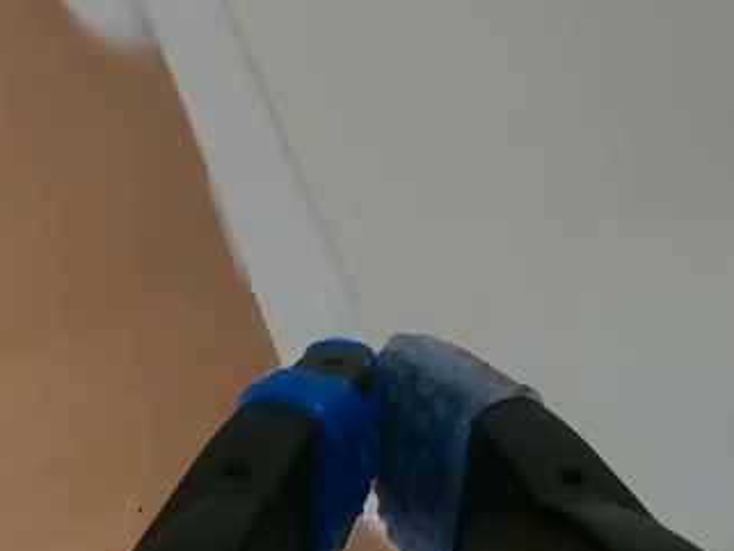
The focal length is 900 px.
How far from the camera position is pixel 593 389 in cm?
18.7

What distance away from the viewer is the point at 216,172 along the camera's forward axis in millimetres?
229

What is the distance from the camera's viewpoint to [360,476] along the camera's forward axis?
117mm

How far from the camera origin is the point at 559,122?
21.0cm

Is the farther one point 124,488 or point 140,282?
point 140,282

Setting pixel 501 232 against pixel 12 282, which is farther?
pixel 12 282

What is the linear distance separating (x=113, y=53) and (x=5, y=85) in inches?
3.10

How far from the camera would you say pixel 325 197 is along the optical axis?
0.719 ft

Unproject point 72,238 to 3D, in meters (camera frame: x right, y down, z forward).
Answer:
(-0.170, -0.021, 0.511)

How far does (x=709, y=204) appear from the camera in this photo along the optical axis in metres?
0.195

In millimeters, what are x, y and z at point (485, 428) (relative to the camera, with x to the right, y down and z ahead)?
(13, 17, 98)

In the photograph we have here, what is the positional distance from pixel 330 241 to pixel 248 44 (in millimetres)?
64

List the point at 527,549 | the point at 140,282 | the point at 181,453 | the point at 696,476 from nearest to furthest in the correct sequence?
the point at 527,549
the point at 696,476
the point at 181,453
the point at 140,282

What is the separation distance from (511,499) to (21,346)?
457mm

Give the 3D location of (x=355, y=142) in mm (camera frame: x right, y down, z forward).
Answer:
(-3, -32, 222)

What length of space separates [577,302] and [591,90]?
0.051 metres

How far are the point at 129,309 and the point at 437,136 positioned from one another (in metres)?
0.310

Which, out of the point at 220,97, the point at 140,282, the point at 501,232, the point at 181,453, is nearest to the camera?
the point at 501,232

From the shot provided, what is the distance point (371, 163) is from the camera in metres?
0.219

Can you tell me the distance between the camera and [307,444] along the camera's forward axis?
9.8 centimetres

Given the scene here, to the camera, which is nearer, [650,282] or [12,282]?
[650,282]

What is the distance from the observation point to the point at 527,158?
20.9 centimetres

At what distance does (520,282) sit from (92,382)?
0.337 m
